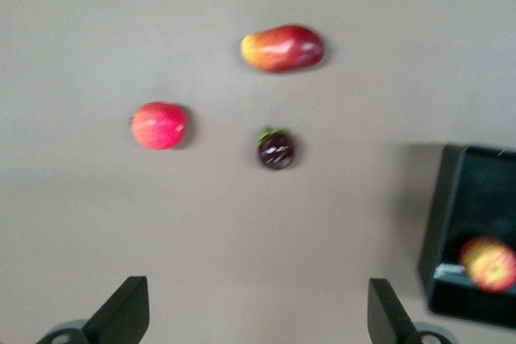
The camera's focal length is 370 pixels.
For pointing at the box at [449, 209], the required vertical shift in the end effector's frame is down.
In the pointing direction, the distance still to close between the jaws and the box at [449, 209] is 12.6 inches.
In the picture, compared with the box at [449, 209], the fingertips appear lower.
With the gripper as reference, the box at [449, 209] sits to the right.
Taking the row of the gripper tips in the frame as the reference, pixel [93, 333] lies below it.
